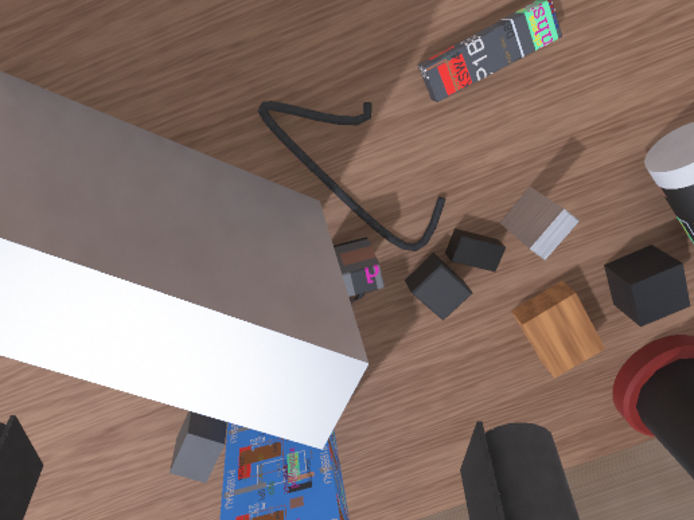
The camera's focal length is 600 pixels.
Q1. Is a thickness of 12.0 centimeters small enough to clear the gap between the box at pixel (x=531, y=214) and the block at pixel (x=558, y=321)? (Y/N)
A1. N

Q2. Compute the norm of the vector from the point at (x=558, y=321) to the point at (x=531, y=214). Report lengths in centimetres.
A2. 9.2 centimeters

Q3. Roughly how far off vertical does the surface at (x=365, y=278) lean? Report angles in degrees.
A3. 90 degrees

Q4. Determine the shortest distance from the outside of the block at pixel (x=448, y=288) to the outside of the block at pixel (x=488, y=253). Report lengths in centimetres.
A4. 0.5 centimeters

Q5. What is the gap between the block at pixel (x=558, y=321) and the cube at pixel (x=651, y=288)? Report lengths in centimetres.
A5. 2.5 centimeters

